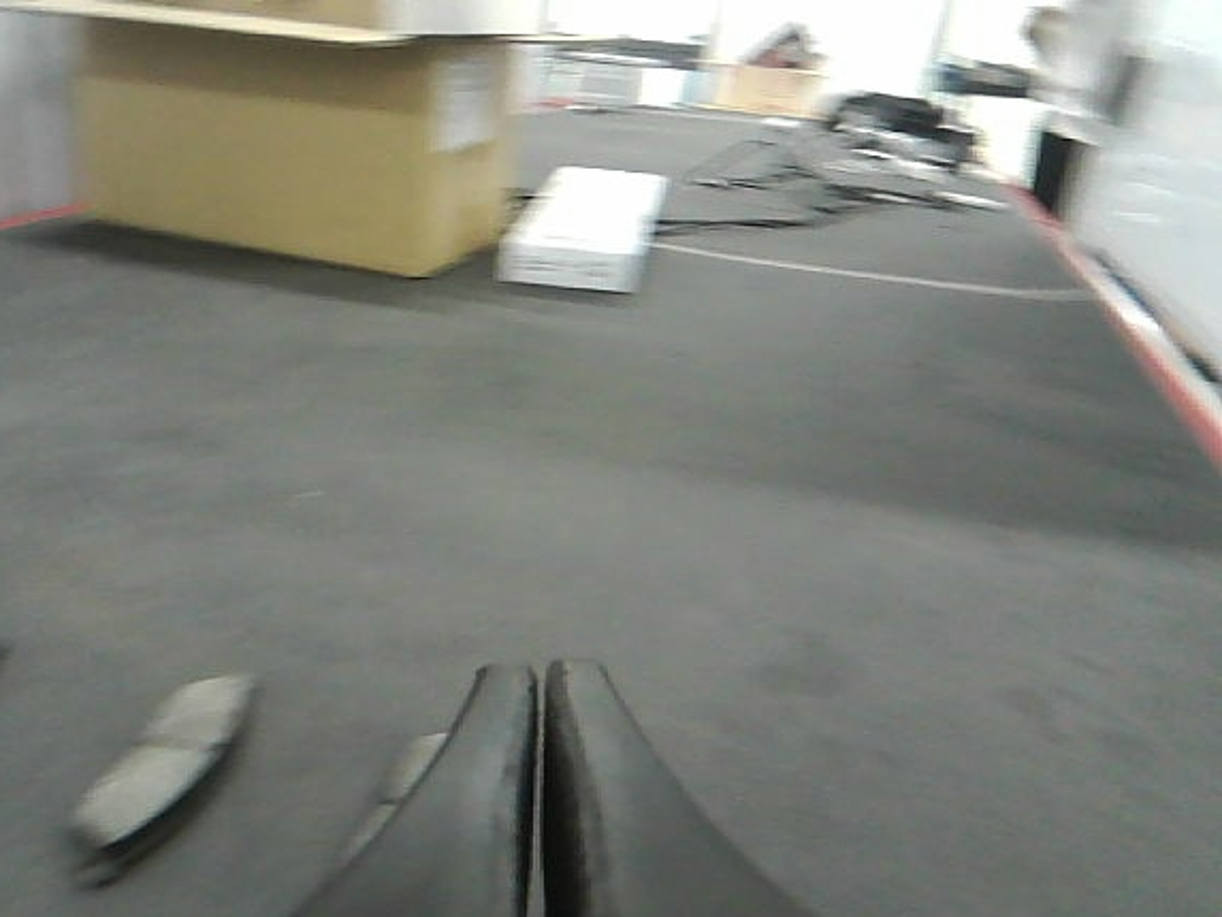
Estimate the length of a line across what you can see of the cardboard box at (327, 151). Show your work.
Physical size ≈ 50.2 cm
Edge pixels: (81, 137), (511, 162)
Size in pixels = √((511 - 81)² + (162 - 137)²) = 431 px
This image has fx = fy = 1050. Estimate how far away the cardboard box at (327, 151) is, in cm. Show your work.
Distance = focal length · physical size / size in pixels = 1050 · 50.2 / 431 = 122.3 cm
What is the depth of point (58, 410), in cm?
76.1
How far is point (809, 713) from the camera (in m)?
0.496
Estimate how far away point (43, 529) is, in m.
0.605
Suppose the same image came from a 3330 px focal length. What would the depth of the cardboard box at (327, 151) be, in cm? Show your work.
Distance = focal length · physical size / size in pixels = 3330 · 50.2 / 431 = 387.9 cm
